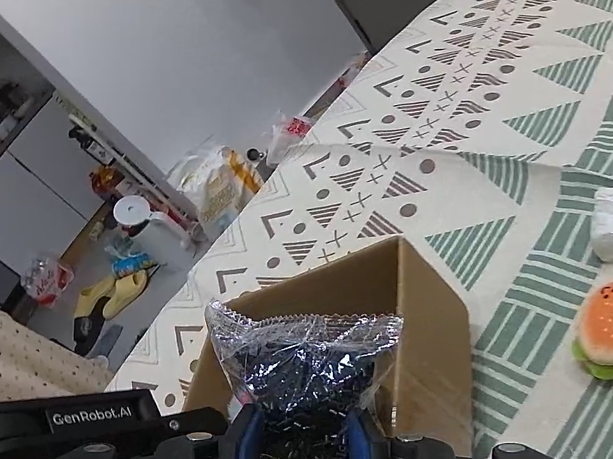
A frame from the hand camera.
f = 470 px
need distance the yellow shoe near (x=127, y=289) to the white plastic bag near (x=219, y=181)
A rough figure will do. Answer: 62 centimeters
